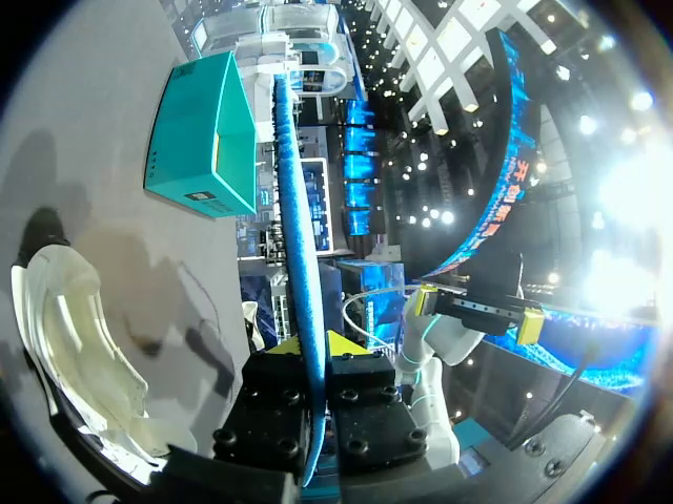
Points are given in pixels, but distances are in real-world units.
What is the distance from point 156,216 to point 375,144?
24.290 ft

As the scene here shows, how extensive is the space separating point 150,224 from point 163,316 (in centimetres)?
16.9

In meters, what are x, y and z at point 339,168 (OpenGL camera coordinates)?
(0.301, 2.554, -6.521)

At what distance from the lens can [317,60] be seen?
433.9 cm

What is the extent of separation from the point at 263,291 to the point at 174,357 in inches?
77.77

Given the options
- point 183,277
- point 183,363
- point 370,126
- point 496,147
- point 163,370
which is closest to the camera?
point 163,370

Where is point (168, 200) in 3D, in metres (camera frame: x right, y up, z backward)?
(-0.328, 0.105, -0.360)

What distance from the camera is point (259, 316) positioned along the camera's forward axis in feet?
7.22

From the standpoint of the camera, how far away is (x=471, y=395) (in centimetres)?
375.9

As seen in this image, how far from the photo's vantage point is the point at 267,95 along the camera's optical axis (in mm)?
3839

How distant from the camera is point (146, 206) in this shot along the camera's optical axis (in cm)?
28.3

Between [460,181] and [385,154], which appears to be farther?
[385,154]

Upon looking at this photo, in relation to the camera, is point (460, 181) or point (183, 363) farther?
point (460, 181)

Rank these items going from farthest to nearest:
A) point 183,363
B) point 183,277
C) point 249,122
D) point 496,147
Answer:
point 496,147 → point 249,122 → point 183,277 → point 183,363

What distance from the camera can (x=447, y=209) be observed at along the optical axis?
16.195ft

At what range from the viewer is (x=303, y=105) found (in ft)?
19.64

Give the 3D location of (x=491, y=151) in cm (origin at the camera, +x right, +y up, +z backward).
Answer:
(338.6, 208.6, -338.1)

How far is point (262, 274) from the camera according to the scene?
230.3 centimetres

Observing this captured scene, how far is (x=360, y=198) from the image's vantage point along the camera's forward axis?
6736mm

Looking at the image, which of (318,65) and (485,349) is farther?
(318,65)

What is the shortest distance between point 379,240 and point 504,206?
406.4 cm

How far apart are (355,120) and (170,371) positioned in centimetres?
765.6

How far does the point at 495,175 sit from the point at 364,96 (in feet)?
16.68
